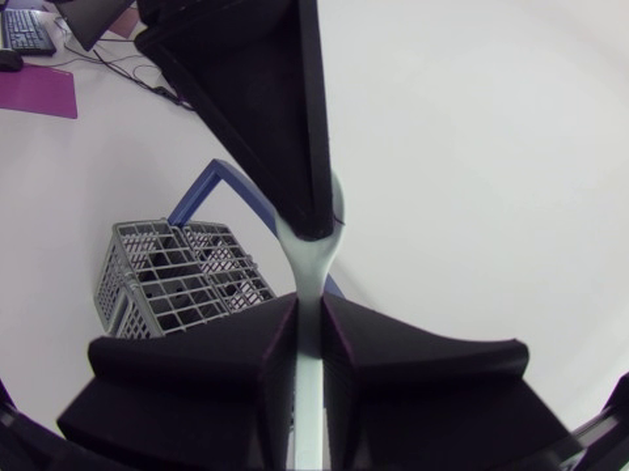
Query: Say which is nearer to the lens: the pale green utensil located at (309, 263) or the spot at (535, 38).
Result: the pale green utensil located at (309, 263)
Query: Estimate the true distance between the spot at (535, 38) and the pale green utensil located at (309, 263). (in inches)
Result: 34.8 inches
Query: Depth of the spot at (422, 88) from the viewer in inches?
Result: 26.3 inches
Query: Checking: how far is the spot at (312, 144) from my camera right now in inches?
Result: 3.2 inches
